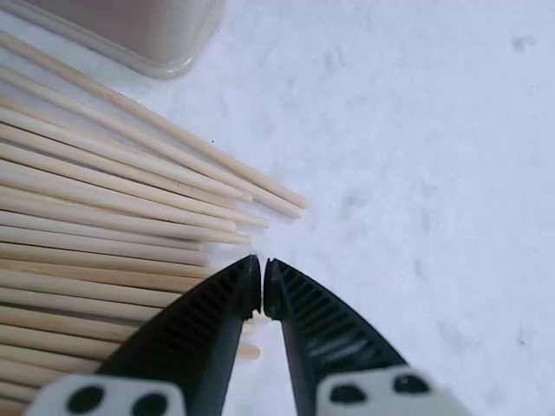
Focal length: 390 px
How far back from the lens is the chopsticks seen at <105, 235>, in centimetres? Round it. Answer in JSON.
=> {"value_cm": 16}
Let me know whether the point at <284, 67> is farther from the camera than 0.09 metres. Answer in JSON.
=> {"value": true}
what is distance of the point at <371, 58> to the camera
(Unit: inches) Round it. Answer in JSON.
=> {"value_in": 9}
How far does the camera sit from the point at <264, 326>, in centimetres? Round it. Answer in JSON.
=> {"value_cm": 17}
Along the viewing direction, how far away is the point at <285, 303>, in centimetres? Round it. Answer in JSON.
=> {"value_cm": 11}
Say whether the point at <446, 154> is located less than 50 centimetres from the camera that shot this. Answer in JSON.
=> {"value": true}
